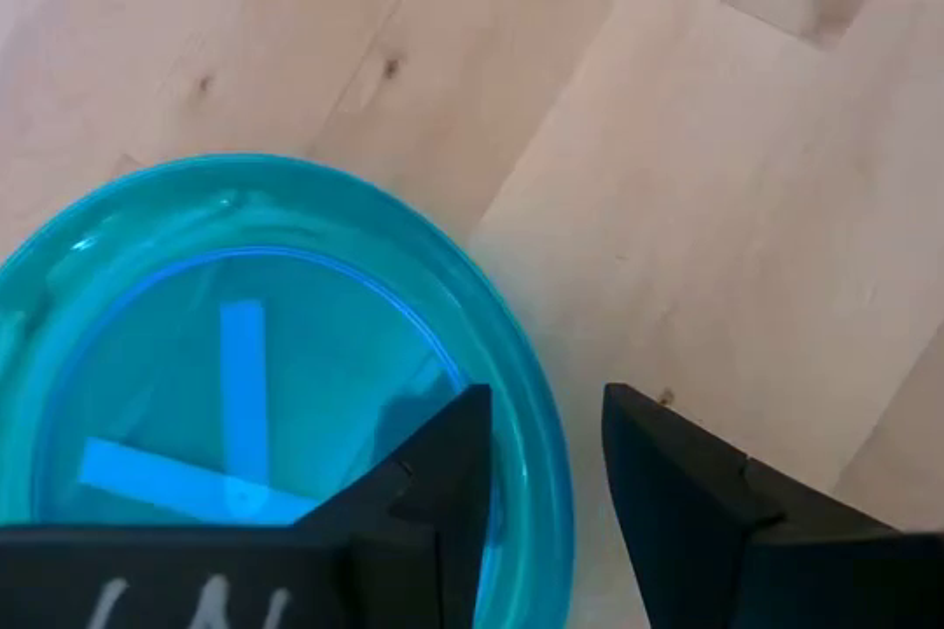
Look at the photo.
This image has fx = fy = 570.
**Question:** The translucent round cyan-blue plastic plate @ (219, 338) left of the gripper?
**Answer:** yes

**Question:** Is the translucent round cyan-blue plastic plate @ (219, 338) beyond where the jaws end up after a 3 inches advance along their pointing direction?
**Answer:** no

